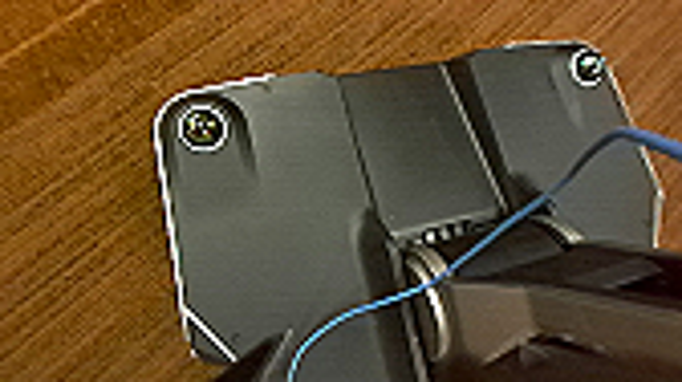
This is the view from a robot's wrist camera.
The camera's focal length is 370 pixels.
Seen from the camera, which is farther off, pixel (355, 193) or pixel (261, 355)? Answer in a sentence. Between pixel (355, 193) and pixel (261, 355), the more distant from the lens is pixel (355, 193).
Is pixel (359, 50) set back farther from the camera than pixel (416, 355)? yes
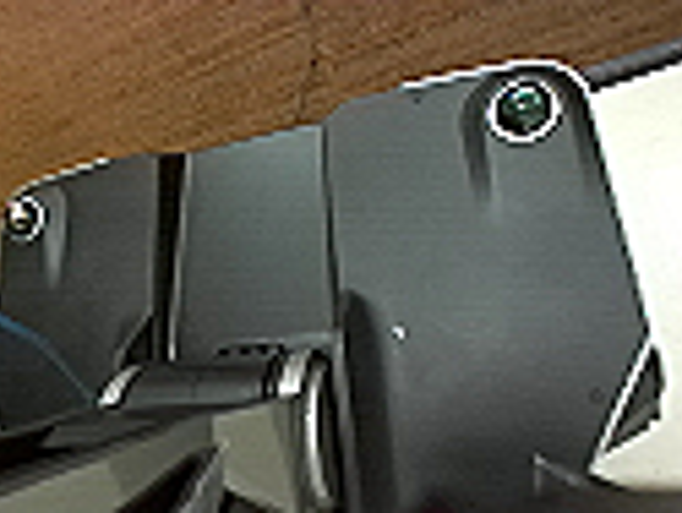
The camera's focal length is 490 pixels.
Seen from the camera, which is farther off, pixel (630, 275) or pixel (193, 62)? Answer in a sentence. Between pixel (630, 275) and pixel (193, 62), the more distant from the lens is pixel (193, 62).
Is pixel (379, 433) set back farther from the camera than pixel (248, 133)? no
